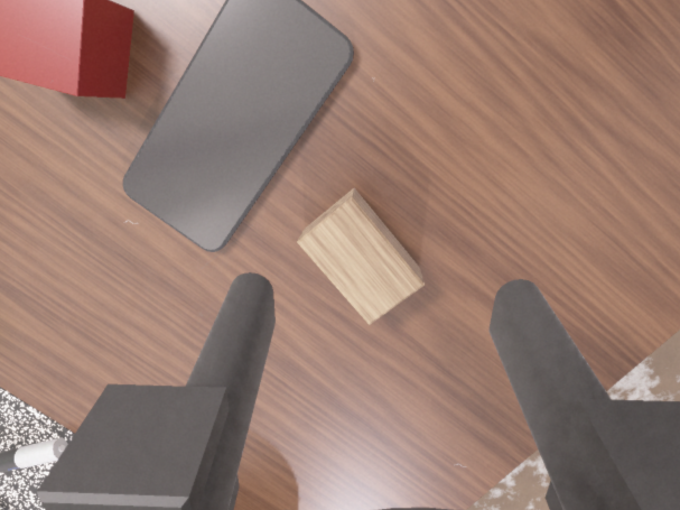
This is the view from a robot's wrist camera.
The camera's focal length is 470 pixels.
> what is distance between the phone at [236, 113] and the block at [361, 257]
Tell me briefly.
Somewhere around 10.1 cm.
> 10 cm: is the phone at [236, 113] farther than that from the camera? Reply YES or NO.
YES
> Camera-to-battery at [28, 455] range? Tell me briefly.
Around 32.3 cm.
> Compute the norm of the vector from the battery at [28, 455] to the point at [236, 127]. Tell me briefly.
Best guess: 27.0 cm.
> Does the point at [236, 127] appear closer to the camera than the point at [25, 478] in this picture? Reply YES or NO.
YES
